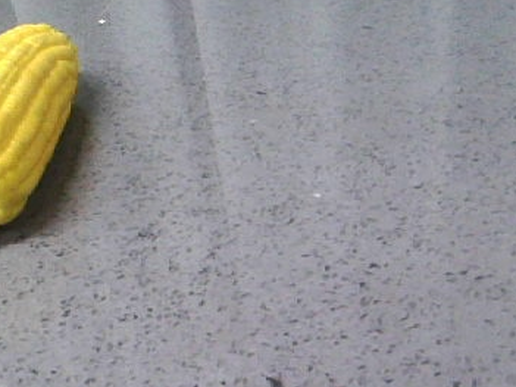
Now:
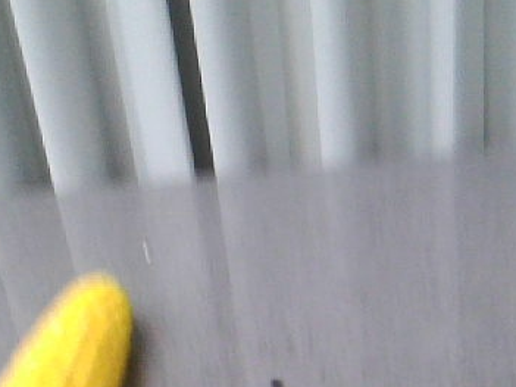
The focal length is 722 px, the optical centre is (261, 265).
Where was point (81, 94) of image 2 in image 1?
out of view
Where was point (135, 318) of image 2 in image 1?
[84, 70]
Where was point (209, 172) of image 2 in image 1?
out of view
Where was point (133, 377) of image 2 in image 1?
[81, 126]
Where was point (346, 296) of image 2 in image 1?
[327, 46]
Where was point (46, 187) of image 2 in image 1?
out of view
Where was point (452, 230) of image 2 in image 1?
out of view
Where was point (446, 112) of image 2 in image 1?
out of view
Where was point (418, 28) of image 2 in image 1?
out of view
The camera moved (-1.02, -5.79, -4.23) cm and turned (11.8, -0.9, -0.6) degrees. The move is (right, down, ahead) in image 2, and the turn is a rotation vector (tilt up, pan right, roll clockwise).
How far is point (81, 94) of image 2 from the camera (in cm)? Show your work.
Match in image 1: out of view, so can't triangulate
Estimated depth ≈ 75.9 cm
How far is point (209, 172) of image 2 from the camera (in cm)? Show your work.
Match in image 1: out of view, so can't triangulate
Estimated depth ≈ 78.4 cm
